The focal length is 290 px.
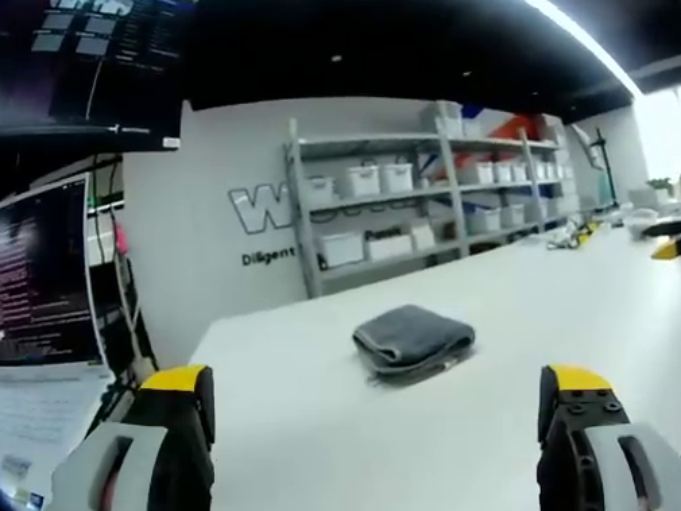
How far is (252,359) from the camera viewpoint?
61.2 cm

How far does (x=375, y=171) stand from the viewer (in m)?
2.36

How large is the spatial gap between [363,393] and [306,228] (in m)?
1.89

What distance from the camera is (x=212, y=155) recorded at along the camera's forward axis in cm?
255.1

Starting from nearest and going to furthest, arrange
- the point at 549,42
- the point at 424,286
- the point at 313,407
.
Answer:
1. the point at 313,407
2. the point at 424,286
3. the point at 549,42

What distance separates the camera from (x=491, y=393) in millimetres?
308

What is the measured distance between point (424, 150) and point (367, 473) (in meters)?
3.42

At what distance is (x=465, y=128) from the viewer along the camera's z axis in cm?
282.1

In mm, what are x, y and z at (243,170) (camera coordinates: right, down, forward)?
(-987, -834, 2667)

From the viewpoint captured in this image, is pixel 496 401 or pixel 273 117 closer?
pixel 496 401

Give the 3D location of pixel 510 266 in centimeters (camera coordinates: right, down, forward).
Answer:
(66.0, 4.8, 97.7)

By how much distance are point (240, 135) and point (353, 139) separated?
1203 millimetres

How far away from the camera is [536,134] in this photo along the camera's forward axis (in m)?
3.91

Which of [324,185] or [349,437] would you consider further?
[324,185]

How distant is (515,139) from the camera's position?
12.693ft

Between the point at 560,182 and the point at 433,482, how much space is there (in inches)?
203.40

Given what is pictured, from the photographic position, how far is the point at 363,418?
0.33 m

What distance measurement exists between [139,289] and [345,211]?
7.480ft

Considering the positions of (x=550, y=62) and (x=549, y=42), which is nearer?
(x=549, y=42)

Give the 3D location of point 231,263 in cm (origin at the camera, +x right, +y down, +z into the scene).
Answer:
(-105.7, 8.3, 262.6)

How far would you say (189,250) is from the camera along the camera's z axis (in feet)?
8.12

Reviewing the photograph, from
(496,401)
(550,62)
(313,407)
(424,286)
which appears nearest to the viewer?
(496,401)

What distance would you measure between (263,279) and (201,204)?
0.96 metres
